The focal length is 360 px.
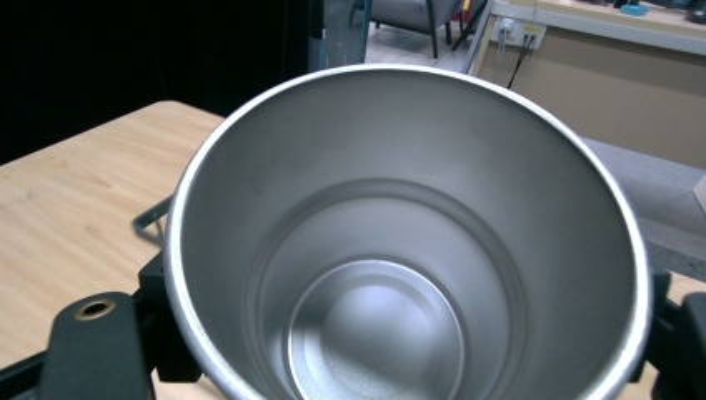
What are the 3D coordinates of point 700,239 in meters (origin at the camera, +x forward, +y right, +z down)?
(1.476, 1.426, 0.162)

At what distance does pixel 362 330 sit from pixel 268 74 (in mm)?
1286

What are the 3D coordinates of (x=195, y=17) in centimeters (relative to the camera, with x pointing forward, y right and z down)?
(115.4, -50.3, -58.4)

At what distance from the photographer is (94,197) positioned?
0.381 meters

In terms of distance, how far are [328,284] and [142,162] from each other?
425 mm

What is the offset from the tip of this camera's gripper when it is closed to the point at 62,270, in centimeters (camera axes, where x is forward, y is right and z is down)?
(19.5, -25.7, 5.4)

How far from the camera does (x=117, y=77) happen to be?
108.2cm

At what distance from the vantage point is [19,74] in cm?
87.8

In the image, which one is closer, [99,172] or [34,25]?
[99,172]

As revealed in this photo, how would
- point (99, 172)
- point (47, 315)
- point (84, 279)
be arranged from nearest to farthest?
point (47, 315) → point (84, 279) → point (99, 172)

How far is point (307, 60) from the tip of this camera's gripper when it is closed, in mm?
1333

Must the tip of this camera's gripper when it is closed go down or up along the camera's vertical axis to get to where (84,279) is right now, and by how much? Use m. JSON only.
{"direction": "down", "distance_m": 0.060}

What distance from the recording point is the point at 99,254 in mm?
324

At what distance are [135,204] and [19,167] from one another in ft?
0.521

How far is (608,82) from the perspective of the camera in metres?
1.258

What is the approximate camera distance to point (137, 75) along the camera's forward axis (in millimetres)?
1130

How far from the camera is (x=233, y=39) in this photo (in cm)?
119.0

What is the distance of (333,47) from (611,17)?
3.079ft

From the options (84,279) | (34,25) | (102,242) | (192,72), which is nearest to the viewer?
(84,279)

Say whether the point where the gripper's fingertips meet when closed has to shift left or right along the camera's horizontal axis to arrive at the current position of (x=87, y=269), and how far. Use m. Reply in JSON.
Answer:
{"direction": "left", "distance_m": 0.238}

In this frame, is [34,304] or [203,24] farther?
[203,24]

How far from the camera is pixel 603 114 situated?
4.318ft

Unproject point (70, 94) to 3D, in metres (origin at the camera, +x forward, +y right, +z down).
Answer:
(0.993, -0.779, -0.292)

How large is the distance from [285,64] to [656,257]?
1.556 meters

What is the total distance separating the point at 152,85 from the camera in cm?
118.3

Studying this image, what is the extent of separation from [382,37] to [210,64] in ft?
6.867

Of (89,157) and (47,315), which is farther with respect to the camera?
(89,157)
